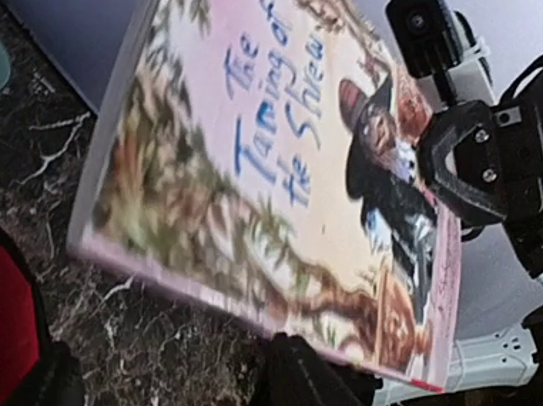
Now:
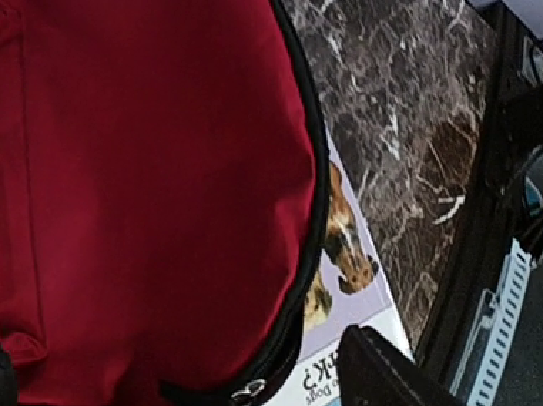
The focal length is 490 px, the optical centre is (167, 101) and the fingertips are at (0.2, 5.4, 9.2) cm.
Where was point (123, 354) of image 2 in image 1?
out of view
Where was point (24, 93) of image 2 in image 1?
out of view
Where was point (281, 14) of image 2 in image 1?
[41, 323]
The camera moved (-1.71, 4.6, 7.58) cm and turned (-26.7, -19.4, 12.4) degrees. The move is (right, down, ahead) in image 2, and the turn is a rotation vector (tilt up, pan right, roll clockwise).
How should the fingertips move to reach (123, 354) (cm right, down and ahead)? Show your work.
Same point in image 1: out of view, so can't triangulate
Estimated depth ≈ 24.4 cm
Right of the camera ≈ -2.4 cm
Down from the camera ≈ 13.9 cm
Offset = (right, down, depth) − fingertips = (-2.4, 13.9, 24.4) − (0.2, 5.4, 9.2) = (-2.6, 8.5, 15.2) cm
Is that point where the fingertips would close? no
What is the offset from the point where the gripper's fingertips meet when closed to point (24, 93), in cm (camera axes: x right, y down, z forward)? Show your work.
Same point in image 1: out of view, so can't triangulate
Estimated depth ≈ 30.2 cm
Right of the camera ≈ -9.0 cm
Down from the camera ≈ -0.5 cm
Offset = (right, down, depth) − fingertips = (-9.0, -0.5, 30.2) − (0.2, 5.4, 9.2) = (-9.2, -5.9, 21.0) cm
Is that point where the fingertips would close? no
